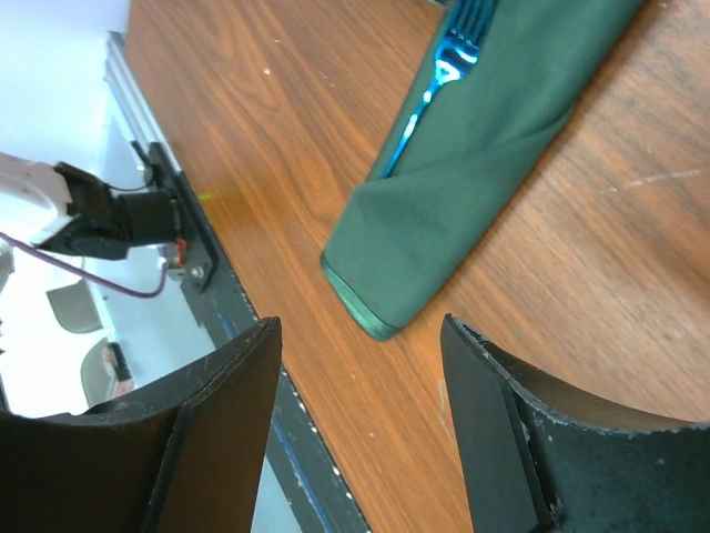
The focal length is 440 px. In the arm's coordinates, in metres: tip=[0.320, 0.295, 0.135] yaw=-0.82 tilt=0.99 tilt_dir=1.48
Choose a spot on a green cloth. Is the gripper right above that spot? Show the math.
Green cloth: pixel (407, 227)
Where the gripper would land: (524, 274)
Offset right in the picture ≈ -0.062 m
Offset up in the picture ≈ 0.023 m
Picture right, in the arm's axes = (cos(yaw), sin(yaw)) = (cos(-0.82), sin(-0.82)) = (0.682, -0.731)
Picture up, in the arm's axes = (-sin(yaw), cos(yaw)) = (0.731, 0.682)
Move = offset right * picture right + offset up * picture up = -0.062 * (0.682, -0.731) + 0.023 * (0.731, 0.682) = (-0.025, 0.061) m
Target = tip + move = (0.320, 0.295) + (-0.025, 0.061) = (0.295, 0.356) m
Distance to move = sqrt((-0.025)^2 + 0.061^2) = 0.066 m
Lined up (within 0.02 m)? 0.066 >= 0.02, so no
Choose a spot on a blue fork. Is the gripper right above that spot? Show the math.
Blue fork: pixel (457, 52)
Where the gripper would land: (524, 274)
Offset right in the picture ≈ -0.037 m
Offset up in the picture ≈ 0.115 m
Picture right, in the arm's axes = (cos(yaw), sin(yaw)) = (cos(-0.82), sin(-0.82)) = (0.682, -0.731)
Picture up, in the arm's axes = (-sin(yaw), cos(yaw)) = (0.731, 0.682)
Move = offset right * picture right + offset up * picture up = -0.037 * (0.682, -0.731) + 0.115 * (0.731, 0.682) = (0.059, 0.105) m
Target = tip + move = (0.320, 0.295) + (0.059, 0.105) = (0.379, 0.400) m
Distance to move = sqrt(0.059^2 + 0.105^2) = 0.120 m
Lined up (within 0.02 m)? 0.120 >= 0.02, so no
